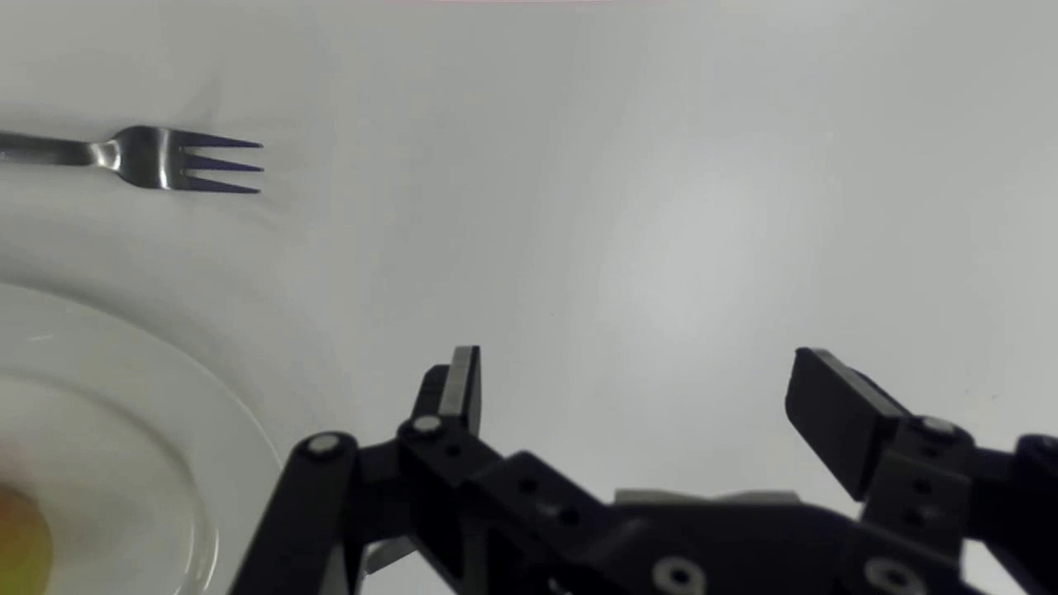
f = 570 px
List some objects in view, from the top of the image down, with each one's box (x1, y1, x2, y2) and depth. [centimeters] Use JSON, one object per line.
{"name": "silver metal fork", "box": [0, 126, 262, 193], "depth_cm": 23.0}
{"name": "white plate", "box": [0, 284, 279, 595], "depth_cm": 25.7}

